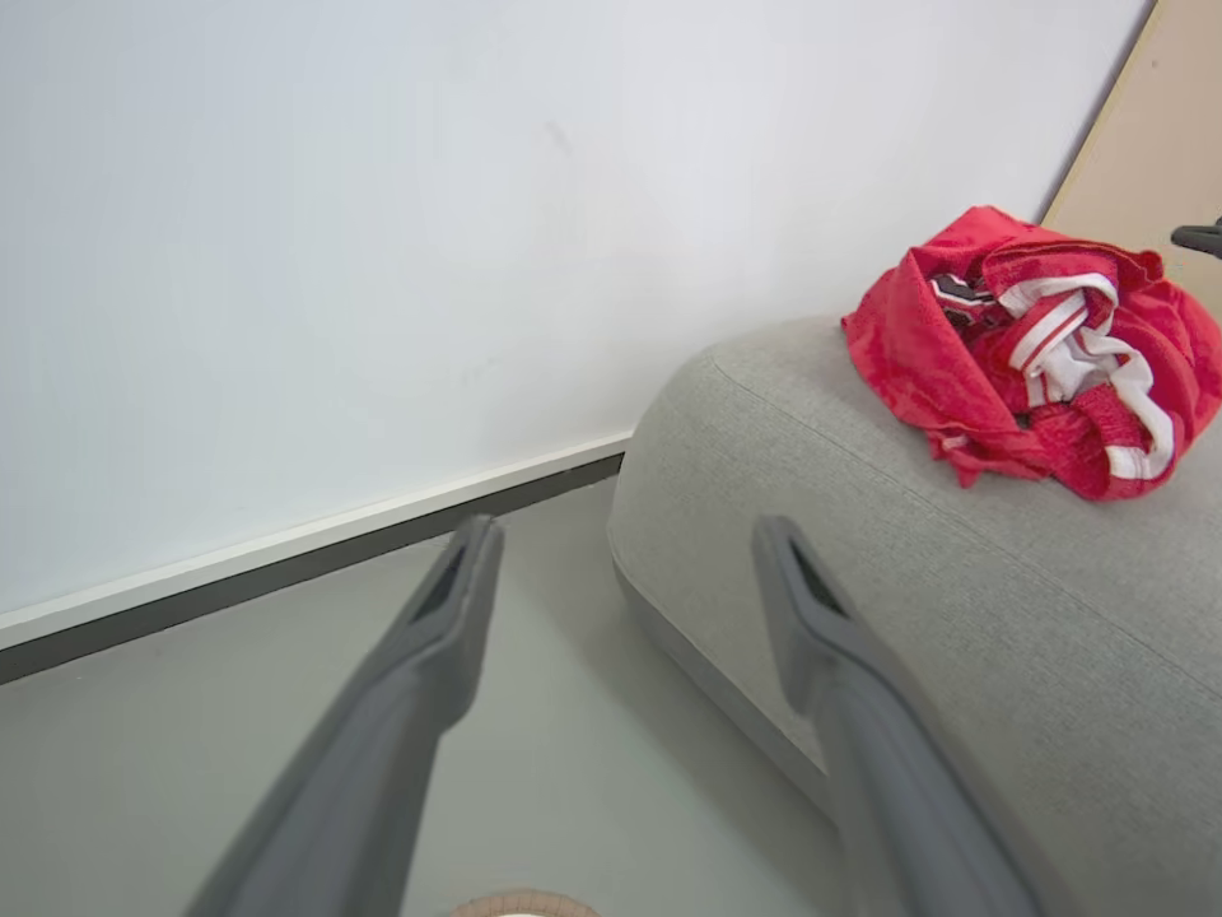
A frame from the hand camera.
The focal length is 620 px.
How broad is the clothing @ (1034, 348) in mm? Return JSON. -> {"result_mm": 205}
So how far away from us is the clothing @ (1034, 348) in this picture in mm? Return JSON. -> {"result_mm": 390}
